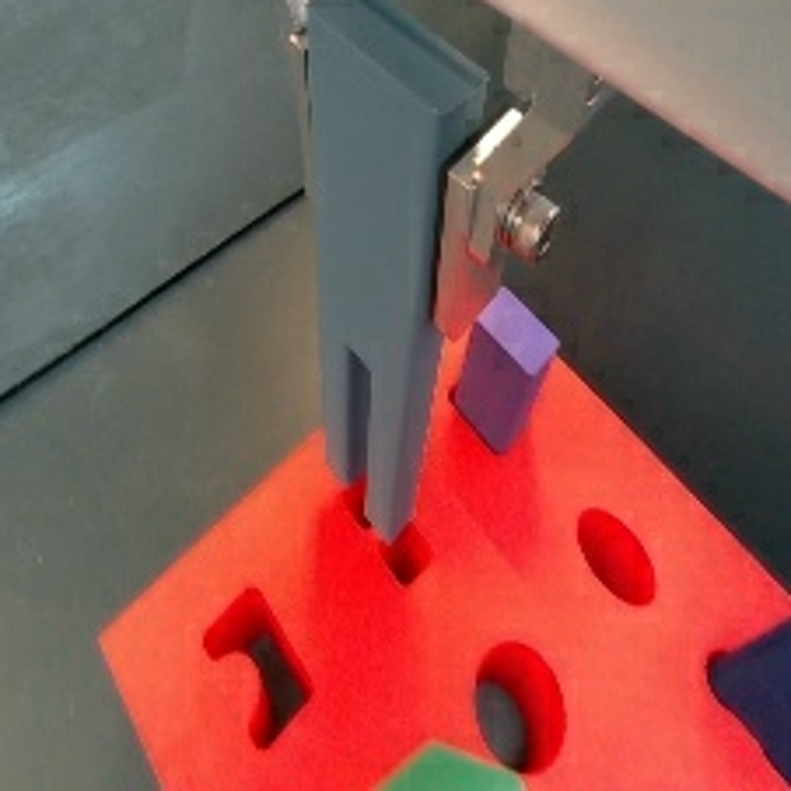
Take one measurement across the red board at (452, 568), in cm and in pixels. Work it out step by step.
Physical size ~ 25.6 cm
Edge pixels: (173, 568), (761, 568)
Size in pixels = 761 - 173 = 588 px
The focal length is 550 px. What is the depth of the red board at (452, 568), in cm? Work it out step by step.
Depth = focal length * physical size / size in pixels = 550 * 25.6 / 588 = 23.9 cm
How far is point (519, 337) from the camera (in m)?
0.23
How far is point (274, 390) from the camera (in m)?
0.33
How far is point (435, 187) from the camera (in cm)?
11.6
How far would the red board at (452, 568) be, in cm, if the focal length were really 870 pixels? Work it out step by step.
Depth = focal length * physical size / size in pixels = 870 * 25.6 / 588 = 37.9 cm
